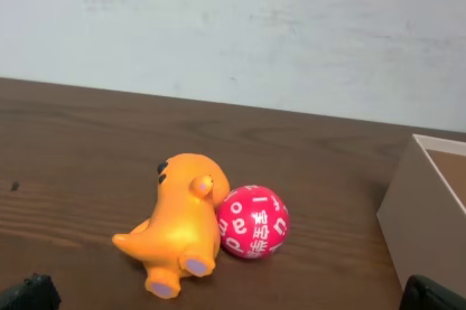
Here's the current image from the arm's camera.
Would the orange dinosaur have to move rightward in the image to sit directly above or below the red numbered ball? -> yes
Scanning the image column by column from right to left, which do you reach first, the red numbered ball or the orange dinosaur? -> the red numbered ball
